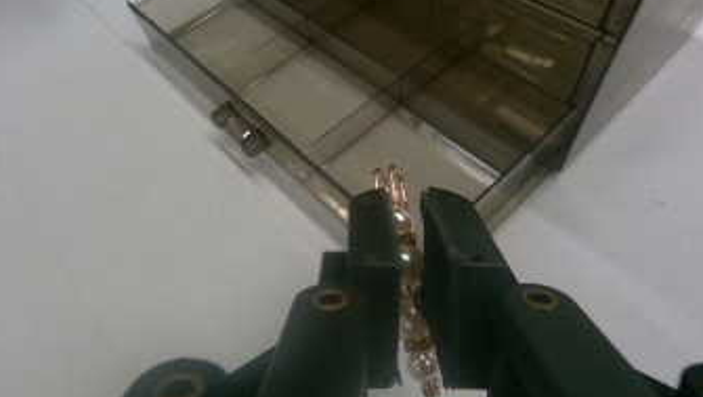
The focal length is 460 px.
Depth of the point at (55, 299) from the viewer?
Its depth is about 19.3 cm.
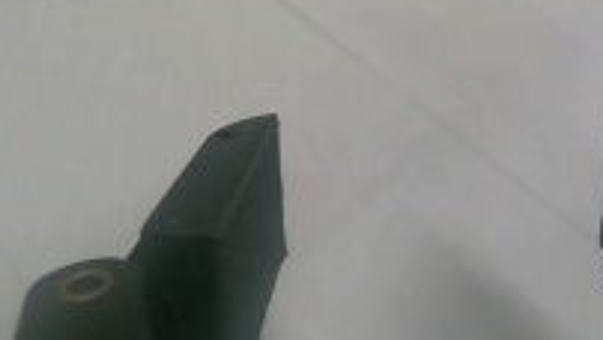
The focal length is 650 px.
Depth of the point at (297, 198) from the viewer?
Its depth is about 14.8 cm.
